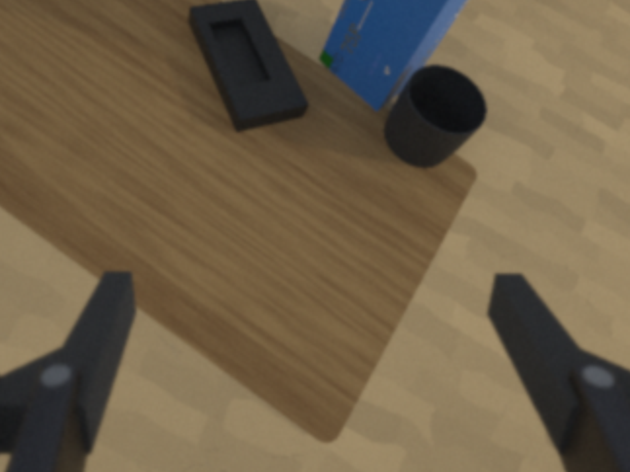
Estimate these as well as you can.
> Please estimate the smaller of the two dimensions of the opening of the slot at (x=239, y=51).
0.9 inches
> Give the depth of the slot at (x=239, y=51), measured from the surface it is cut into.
0.3 inches
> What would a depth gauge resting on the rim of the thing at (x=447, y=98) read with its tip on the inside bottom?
1.6 inches
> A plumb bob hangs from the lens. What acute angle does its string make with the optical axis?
29°
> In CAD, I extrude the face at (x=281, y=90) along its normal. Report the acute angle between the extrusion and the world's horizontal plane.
90°
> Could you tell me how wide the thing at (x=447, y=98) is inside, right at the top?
1.9 inches
